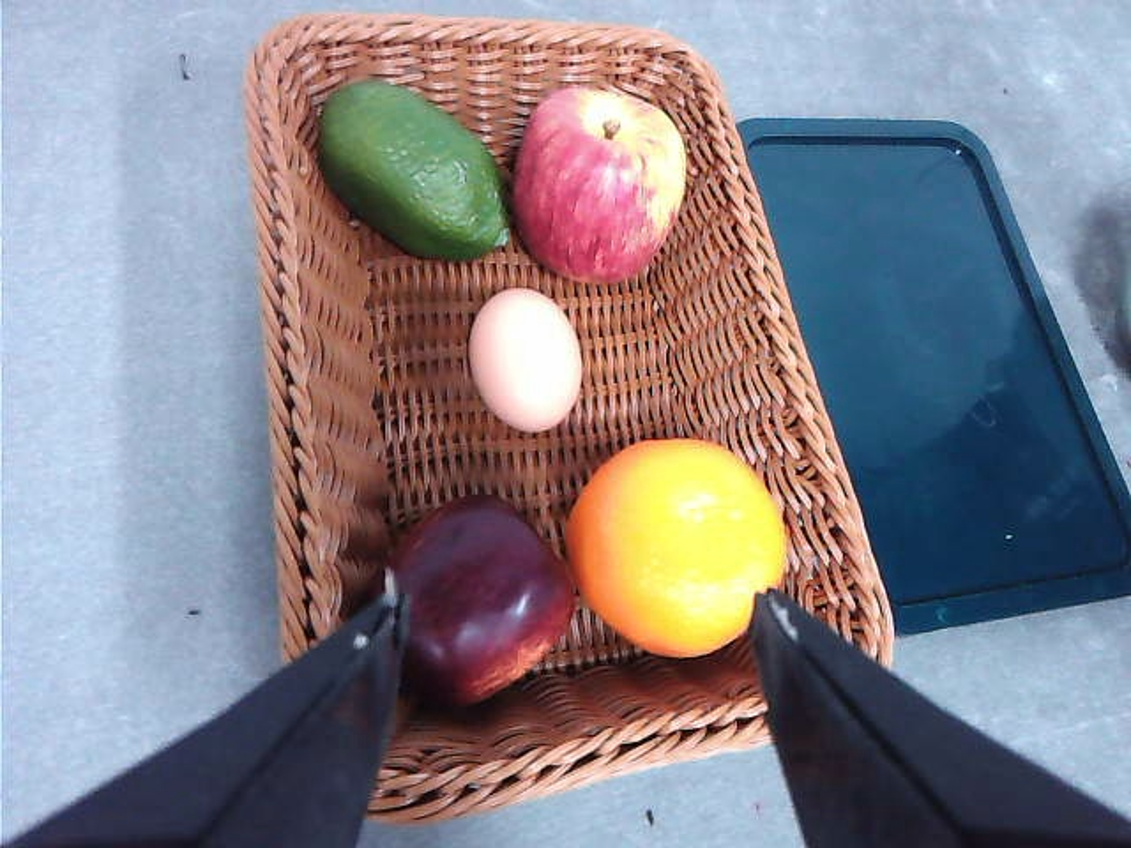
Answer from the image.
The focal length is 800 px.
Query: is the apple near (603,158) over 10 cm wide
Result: no
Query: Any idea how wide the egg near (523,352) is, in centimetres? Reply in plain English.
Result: It's about 4.2 cm across.
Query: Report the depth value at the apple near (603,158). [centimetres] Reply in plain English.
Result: It's roughly 30.4 cm from the lens.
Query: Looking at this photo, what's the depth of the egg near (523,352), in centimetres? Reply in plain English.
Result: It's about 30.2 cm away.
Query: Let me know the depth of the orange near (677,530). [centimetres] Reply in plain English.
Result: Approximately 26.7 cm.
